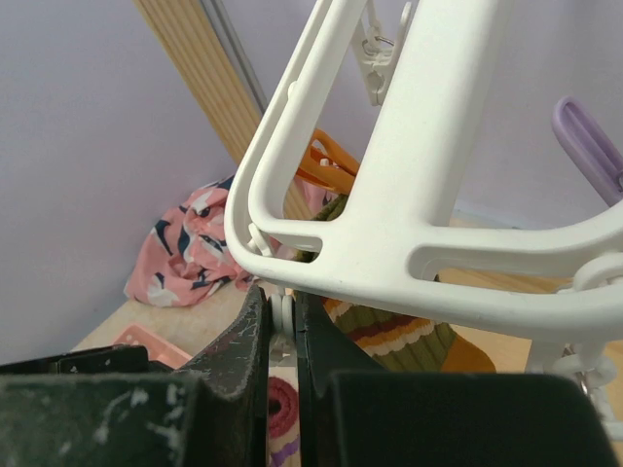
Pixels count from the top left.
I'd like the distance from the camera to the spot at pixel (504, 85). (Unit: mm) Maybe 510 mm.
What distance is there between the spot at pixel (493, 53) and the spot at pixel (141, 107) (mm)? It comes to 731 mm.
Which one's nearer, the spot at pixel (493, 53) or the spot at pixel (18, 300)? The spot at pixel (493, 53).
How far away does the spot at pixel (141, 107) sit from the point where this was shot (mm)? Somewhere near 750 mm.
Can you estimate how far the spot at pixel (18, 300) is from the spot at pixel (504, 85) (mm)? Somewhere around 826 mm.
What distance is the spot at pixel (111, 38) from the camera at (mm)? 681 mm from the camera.
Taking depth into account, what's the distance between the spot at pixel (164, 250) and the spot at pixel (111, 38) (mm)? That's roughly 371 mm.
